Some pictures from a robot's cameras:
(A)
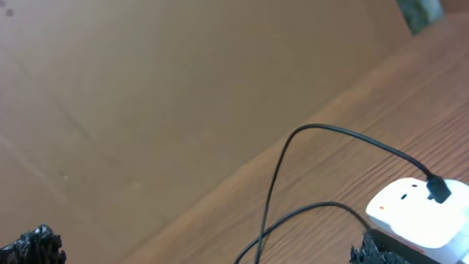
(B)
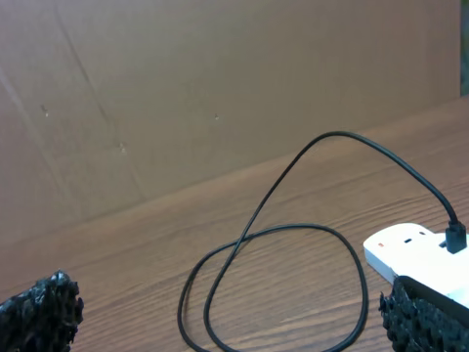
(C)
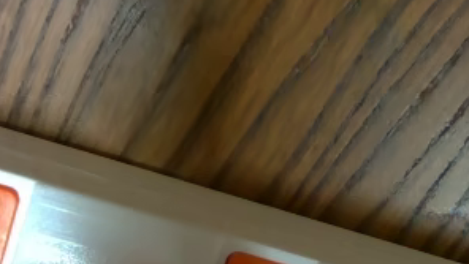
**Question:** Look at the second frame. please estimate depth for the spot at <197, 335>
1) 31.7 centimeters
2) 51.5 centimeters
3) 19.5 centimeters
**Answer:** 1

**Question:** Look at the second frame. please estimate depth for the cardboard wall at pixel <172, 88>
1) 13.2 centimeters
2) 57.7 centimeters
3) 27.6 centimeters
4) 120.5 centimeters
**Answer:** 2

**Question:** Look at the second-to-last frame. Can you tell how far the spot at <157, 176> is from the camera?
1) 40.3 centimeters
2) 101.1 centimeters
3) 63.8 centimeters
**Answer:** 3

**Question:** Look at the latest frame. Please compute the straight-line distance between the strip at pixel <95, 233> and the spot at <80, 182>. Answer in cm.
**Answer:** 1.0 centimeters

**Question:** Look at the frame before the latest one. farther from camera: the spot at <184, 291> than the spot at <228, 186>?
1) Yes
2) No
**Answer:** 2

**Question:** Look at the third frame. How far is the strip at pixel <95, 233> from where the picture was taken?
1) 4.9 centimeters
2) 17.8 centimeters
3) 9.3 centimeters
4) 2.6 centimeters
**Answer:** 3

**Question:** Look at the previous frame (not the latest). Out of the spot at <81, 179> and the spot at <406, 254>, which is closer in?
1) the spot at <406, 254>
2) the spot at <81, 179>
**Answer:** 1

